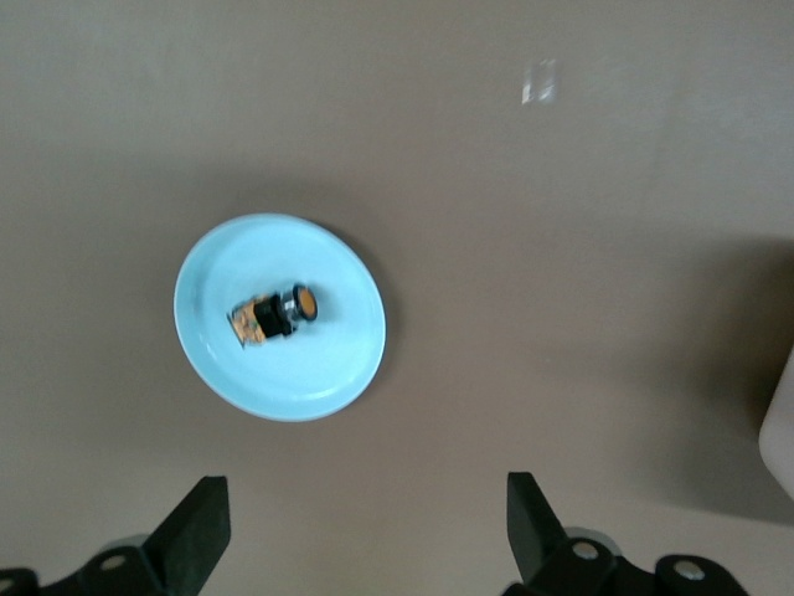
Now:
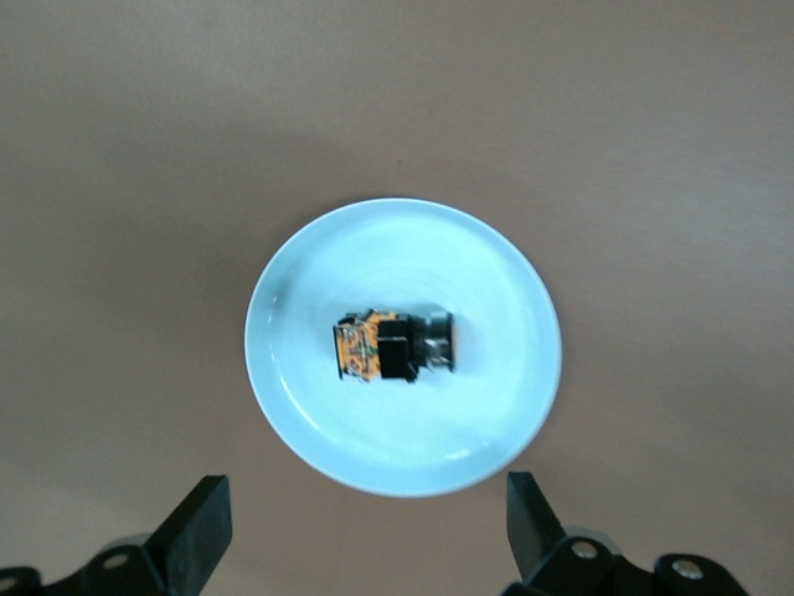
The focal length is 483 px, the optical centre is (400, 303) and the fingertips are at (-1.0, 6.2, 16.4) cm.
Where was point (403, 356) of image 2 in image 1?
[274, 322]
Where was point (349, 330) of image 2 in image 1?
[237, 315]
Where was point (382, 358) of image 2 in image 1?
[262, 326]
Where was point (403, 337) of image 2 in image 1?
[268, 309]
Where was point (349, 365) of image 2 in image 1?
[245, 337]
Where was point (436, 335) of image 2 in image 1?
[288, 301]
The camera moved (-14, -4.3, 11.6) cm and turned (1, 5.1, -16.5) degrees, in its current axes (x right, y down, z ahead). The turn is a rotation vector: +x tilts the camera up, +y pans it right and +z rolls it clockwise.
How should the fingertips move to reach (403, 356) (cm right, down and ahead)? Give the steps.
Same point in image 1: (274, 322)
Lens distortion: small
With the camera's turn undone = (274, 322) rotated by (-1, -5.1, 16.5) degrees = (226, 287)
Disparity in x = 226 - 403 = -177 px
Pixels from centre = 226 - 400 = -174 px
Depth = (focal length × move right - pixels from centre × move ahead) / disparity = (483 × (-14) - (-174) × 11.6) / (-177) = (-6762 - (-2018.4)) / (-177) = -4743.6 / (-177) = 26.8 cm
Right of the camera = (x - centre x) × depth / focal length = (403 - 400) × 26.8 / 483 = 0.2 cm
Down from the camera = (y - centre y) × depth / focal length = (356 - 303) × 26.8 / 483 = 2.9 cm
From the fingertips = (right, down, depth) - fingertips = (0.2, 2.9, 26.8) - (-1.0, 6.2, 16.4) = (1.2, -3.3, 10.4) cm
If I closed now, would that point be between the fingertips? no
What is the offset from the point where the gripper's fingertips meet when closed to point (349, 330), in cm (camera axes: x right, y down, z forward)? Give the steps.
Same point in image 1: (237, 315)
Lens distortion: small
With the camera's turn undone = (237, 315) rotated by (-1, -5.1, 16.5) degrees = (190, 269)
Disparity in x = 190 - 349 = -159 px
Pixels from centre = 190 - 400 = -210 px
Depth = (focal length × move right - pixels from centre × move ahead) / disparity = (483 × (-14) - (-210) × 11.6) / (-159) = (-6762 - (-2436)) / (-159) = -4326 / (-159) = 27.2 cm
Right of the camera = (x - centre x) × depth / focal length = (349 - 400) × 27.2 / 483 = -2.9 cm
Down from the camera = (y - centre y) × depth / focal length = (330 - 303) × 27.2 / 483 = 1.5 cm
From the fingertips = (right, down, depth) - fingertips = (-2.9, 1.5, 27.2) - (-1.0, 6.2, 16.4) = (-1.9, -4.7, 10.8) cm
If I closed now, would that point be between the fingertips? no
